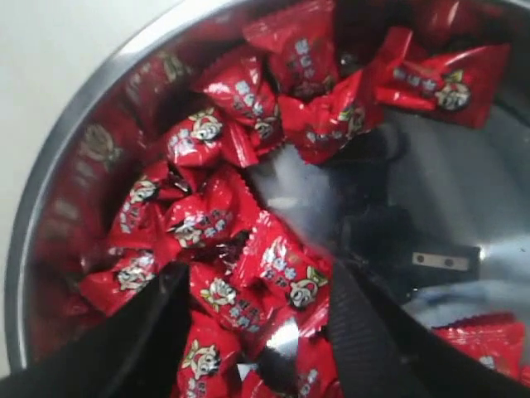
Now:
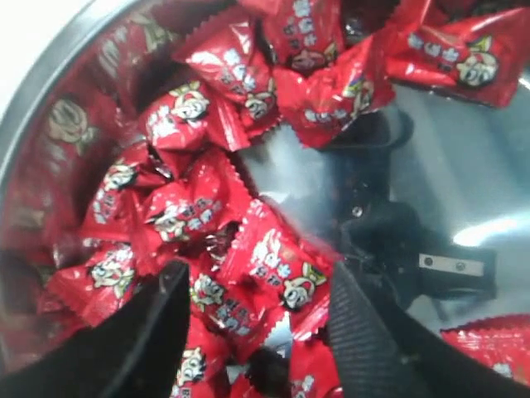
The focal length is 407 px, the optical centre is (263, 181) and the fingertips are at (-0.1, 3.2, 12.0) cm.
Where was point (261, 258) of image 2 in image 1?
[270, 262]
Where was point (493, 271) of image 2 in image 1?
[476, 266]
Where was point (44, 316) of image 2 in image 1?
[69, 319]
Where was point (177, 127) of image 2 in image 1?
[195, 147]
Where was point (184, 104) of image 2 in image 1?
[201, 127]
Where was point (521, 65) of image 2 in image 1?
[492, 93]
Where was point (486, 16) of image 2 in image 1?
[457, 52]
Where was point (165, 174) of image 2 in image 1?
[183, 188]
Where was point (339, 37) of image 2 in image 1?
[334, 70]
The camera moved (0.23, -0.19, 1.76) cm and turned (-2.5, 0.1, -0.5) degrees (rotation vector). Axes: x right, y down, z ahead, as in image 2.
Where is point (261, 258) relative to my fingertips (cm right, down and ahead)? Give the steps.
In image 1: (270, 262)
Lens distortion: small
Corrected for the turn = (270, 262) rotated by (2.5, -0.1, 0.5) degrees = (269, 244)
Shift in y = 244 - 258 = -14 px
Pixels from centre = 244 - 181 = 63 px
Depth = (focal length * move down - pixels from centre * move ahead) / shift = (407 * (-0.19) - 63 * 1.76) / (-14) = (-77.33 - 110.88) / (-14) = -188.21 / (-14) = 13.4 cm
Right of the camera = (x - centre x) * depth / focal length = (261 - 263) * 13.4 / 407 = -0.1 cm
Down from the camera = (y - centre y) * depth / focal length = (258 - 181) * 13.4 / 407 = 2.5 cm
Offset = (right, down, depth) - fingertips = (-0.1, 2.5, 13.4) - (-0.1, 3.2, 12.0) = (0.0, -0.7, 1.4) cm
If I closed now, would that point be between the fingertips? no
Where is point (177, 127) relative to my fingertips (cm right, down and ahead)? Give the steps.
In image 1: (195, 147)
Lens distortion: small
Corrected for the turn = (195, 147) rotated by (2.5, -0.1, 0.5) degrees = (194, 128)
Shift in x = 194 - 177 = 17 px
Pixels from centre = 194 - 263 = -69 px
Depth = (focal length * move right - pixels from centre * move ahead) / shift = (407 * 0.23 - (-69) * 1.76) / 17 = (93.61 - (-121.44)) / 17 = 215.05 / 17 = 12.7 cm
Right of the camera = (x - centre x) * depth / focal length = (177 - 263) * 12.7 / 407 = -2.7 cm
Down from the camera = (y - centre y) * depth / focal length = (127 - 181) * 12.7 / 407 = -1.7 cm
Offset = (right, down, depth) - fingertips = (-2.7, -1.7, 12.7) - (-0.1, 3.2, 12.0) = (-2.6, -4.9, 0.7) cm
If I closed now, would that point be between the fingertips? no
